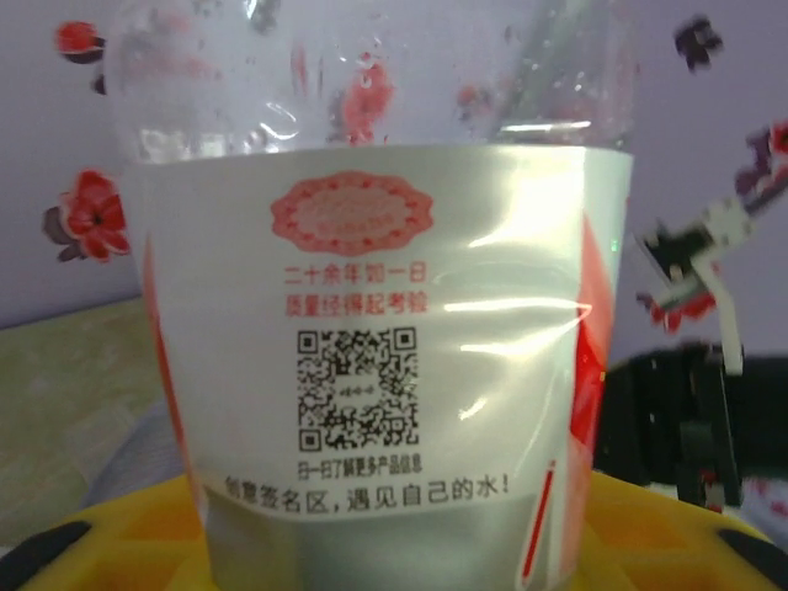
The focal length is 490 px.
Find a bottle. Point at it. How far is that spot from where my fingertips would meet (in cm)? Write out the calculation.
Where the fingertips would meet: pixel (399, 446), depth ≈ 9.5 cm
Bottle: pixel (376, 190), depth ≈ 5.5 cm
Ahead = object depth - fingertip depth = 5.5 - 9.5 = -4.0 cm
Right of the fingertips ≈ -0.3 cm
Down from the fingertips ≈ -4.2 cm
Straight-line distance = √(ahead² + right² + down²) = √((-4.0)² + (-0.3)² + (-4.2)²) = 5.8 cm
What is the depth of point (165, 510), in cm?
6.8
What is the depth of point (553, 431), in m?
0.061
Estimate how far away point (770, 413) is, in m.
0.197
